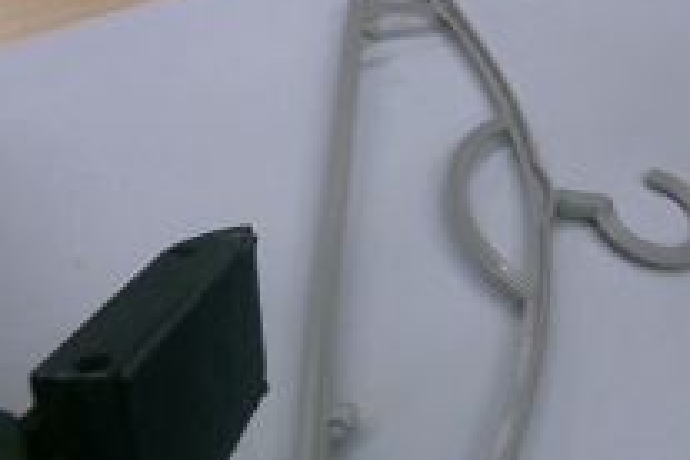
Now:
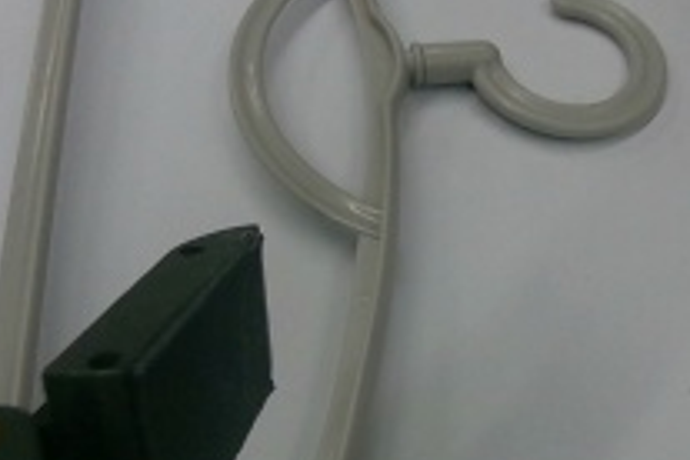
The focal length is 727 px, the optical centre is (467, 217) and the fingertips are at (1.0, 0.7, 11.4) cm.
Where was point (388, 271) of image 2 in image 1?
[541, 326]
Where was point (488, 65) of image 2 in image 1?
[605, 210]
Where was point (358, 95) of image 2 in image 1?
[519, 214]
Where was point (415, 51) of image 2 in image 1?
[560, 193]
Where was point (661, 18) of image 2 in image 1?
out of view
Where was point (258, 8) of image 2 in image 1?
[461, 147]
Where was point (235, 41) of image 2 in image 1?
[445, 166]
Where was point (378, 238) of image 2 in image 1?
[534, 303]
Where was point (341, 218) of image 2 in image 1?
[513, 285]
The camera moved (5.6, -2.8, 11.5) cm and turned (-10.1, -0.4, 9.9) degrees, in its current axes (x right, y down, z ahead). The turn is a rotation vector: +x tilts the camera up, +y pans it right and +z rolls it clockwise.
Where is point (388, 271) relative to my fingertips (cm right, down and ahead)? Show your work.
In image 1: (541, 326)
Lens distortion: small
Without the rotation = (541, 326) rotated by (10.1, 0.4, -9.9) degrees = (552, 183)
Disparity in x = 552 - 388 = 164 px
Pixels from centre = 552 - 467 = 85 px
Depth = (focal length * move right - pixels from centre * move ahead) / disparity = (727 * 5.6 - 85 * 11.5) / 164 = (4071.2 - 977.5) / 164 = 3093.7 / 164 = 18.9 cm
Right of the camera = (x - centre x) * depth / focal length = (388 - 467) * 18.9 / 727 = -2.1 cm
Down from the camera = (y - centre y) * depth / focal length = (271 - 217) * 18.9 / 727 = 1.4 cm
Offset = (right, down, depth) - fingertips = (-2.1, 1.4, 18.9) - (1.0, 0.7, 11.4) = (-3.1, 0.7, 7.5) cm
Between the fingers? no
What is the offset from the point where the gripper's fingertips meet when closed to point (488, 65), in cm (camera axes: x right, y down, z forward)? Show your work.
In image 1: (605, 210)
Lens distortion: small
Without the rotation = (605, 210) rotated by (10.1, 0.4, -9.9) degrees = (599, 56)
Disparity in x = 599 - 488 = 111 px
Pixels from centre = 599 - 467 = 132 px
Depth = (focal length * move right - pixels from centre * move ahead) / disparity = (727 * 5.6 - 132 * 11.5) / 111 = (4071.2 - 1518) / 111 = 2553.2 / 111 = 23.0 cm
Right of the camera = (x - centre x) * depth / focal length = (488 - 467) * 23.0 / 727 = 0.7 cm
Down from the camera = (y - centre y) * depth / focal length = (65 - 217) * 23.0 / 727 = -4.8 cm
Offset = (right, down, depth) - fingertips = (0.7, -4.8, 23.0) - (1.0, 0.7, 11.4) = (-0.3, -5.5, 11.6) cm
Between the fingers? no
